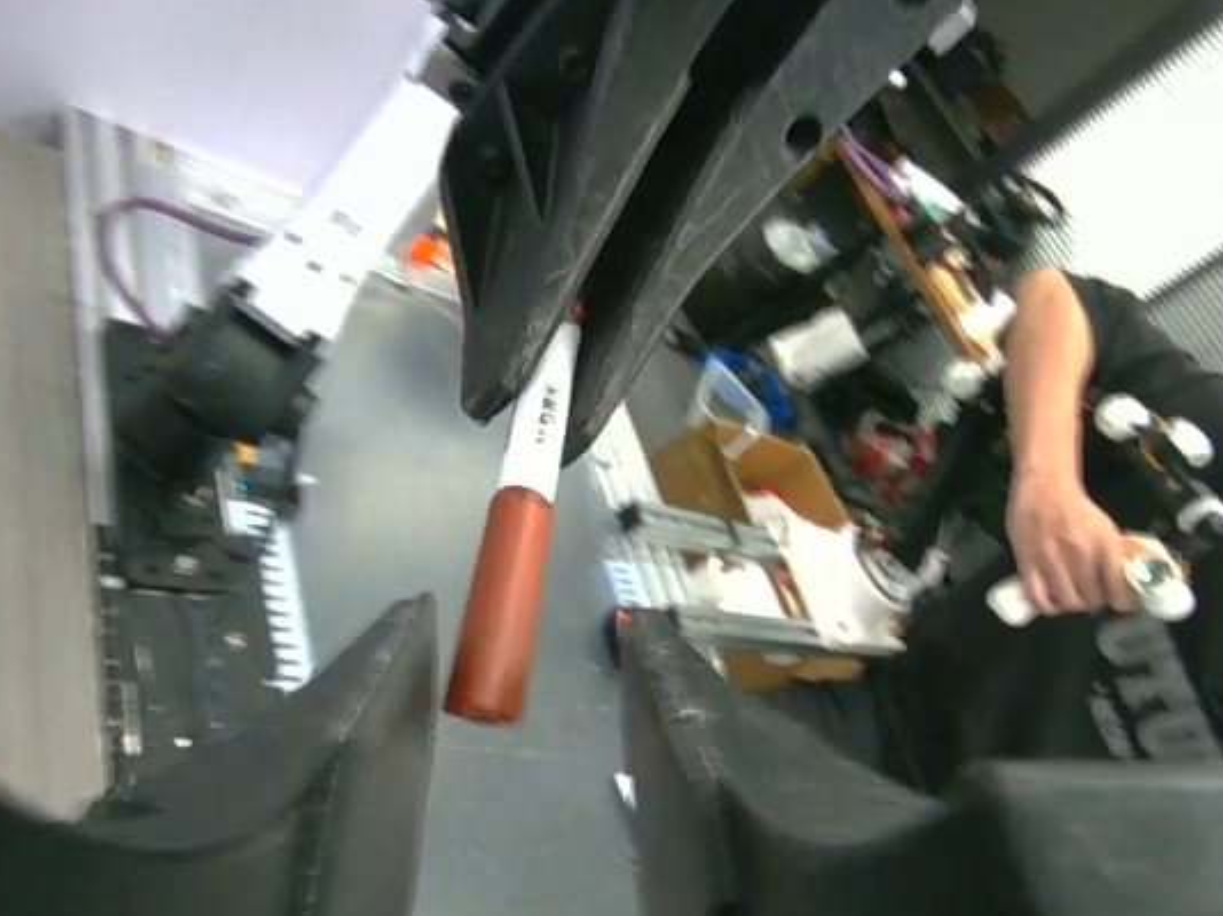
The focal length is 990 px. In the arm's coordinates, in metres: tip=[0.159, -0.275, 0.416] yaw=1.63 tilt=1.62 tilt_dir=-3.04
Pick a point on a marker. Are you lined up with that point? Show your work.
Marker: at (509, 569)
Spot straight below the gripper: (517, 619)
Offset right in the image: about -0.002 m
Offset up in the image: about 0.009 m
Image right, in the arm's axes = (cos(yaw), sin(yaw)) = (cos(1.63), sin(1.63)) = (-0.059, 0.998)
Image up, in the arm's axes = (-sin(yaw), cos(yaw)) = (-0.998, -0.059)
Move = offset right * image right + offset up * image up = -0.002 * (-0.059, 0.998) + 0.009 * (-0.998, -0.059) = (-0.009, -0.003) m
Goal = tip + move = (0.159, -0.275) + (-0.009, -0.003) = (0.150, -0.278) m
Distance to move = sqrt((-0.009)^2 + (-0.003)^2) = 0.009 m
Lined up (within 0.02 m)? 0.009 < 0.02, so yes
